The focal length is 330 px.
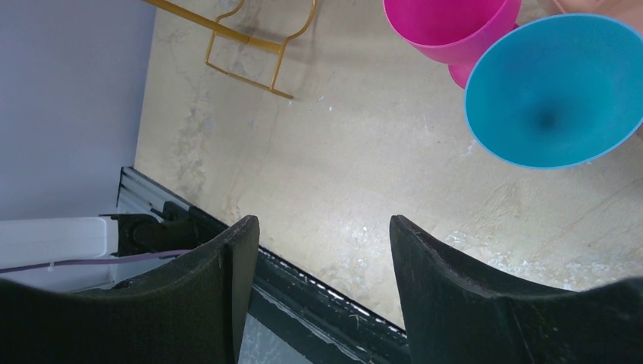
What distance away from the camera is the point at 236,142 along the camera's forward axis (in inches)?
21.55

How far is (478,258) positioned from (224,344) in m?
0.32

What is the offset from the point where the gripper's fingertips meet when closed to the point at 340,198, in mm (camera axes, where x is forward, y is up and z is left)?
(289, 1, -19)

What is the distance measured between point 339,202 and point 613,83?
1.005 feet

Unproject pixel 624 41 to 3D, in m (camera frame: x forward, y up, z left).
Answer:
(0.161, 0.072, -0.147)

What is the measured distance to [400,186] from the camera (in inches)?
15.47

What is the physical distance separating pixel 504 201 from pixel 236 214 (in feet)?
1.31

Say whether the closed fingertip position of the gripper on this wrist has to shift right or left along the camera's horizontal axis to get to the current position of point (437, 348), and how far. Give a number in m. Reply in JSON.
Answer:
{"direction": "right", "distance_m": 0.031}

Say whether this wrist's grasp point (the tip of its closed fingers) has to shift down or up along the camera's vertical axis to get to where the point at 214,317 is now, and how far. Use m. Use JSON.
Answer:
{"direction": "down", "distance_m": 0.021}

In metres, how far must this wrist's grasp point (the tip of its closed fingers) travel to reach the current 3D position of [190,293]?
0.08

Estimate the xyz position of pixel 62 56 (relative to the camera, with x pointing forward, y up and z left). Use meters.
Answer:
(0.595, 0.240, 0.486)

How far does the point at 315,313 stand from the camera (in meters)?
0.46

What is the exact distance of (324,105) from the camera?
44.8 centimetres

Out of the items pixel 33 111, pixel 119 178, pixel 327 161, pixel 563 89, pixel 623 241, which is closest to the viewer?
pixel 563 89

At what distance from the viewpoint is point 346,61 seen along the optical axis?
0.43 m

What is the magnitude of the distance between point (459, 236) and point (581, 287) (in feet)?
0.38

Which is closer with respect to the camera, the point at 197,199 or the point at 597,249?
the point at 597,249

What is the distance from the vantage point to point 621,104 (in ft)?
0.59

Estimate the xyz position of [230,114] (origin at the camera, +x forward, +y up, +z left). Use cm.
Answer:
(55.3, 12.3, 16.3)

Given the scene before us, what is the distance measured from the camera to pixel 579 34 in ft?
0.58

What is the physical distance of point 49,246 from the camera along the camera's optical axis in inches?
16.18

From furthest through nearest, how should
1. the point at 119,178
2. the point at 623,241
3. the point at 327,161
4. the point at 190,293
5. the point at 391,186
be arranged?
1. the point at 119,178
2. the point at 327,161
3. the point at 391,186
4. the point at 623,241
5. the point at 190,293

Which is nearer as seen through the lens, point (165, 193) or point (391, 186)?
point (391, 186)

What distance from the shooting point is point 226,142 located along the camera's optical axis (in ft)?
1.84

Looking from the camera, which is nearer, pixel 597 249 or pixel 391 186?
pixel 597 249

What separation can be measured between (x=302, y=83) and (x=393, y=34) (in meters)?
0.14

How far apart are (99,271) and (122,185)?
0.22m
